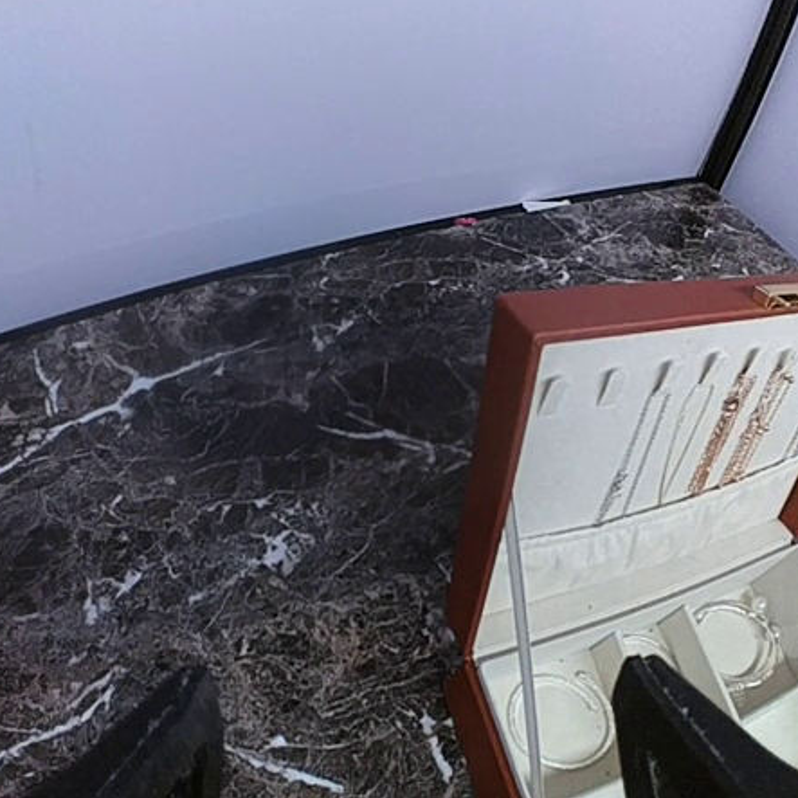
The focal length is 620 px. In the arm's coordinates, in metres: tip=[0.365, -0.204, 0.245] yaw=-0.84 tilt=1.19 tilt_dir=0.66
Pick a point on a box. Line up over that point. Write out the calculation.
Box: pixel (667, 426)
Spot straight below the gripper: (346, 795)
Gap right in the image ≈ 0.119 m
Gap up in the image ≈ 0.125 m
Image right, in the arm's axes = (cos(yaw), sin(yaw)) = (cos(-0.84), sin(-0.84)) = (0.667, -0.745)
Image up, in the arm's axes = (-sin(yaw), cos(yaw)) = (0.745, 0.667)
Move = gap right × image right + gap up × image up = 0.119 × (0.667, -0.745) + 0.125 × (0.745, 0.667) = (0.172, -0.005) m
Goal = tip + move = (0.365, -0.204) + (0.172, -0.005) = (0.537, -0.209) m
Length of the move = √(0.172² + (-0.005)²) = 0.172 m
Lined up before moving (within 0.02 m)? 0.172 ≥ 0.02, so no
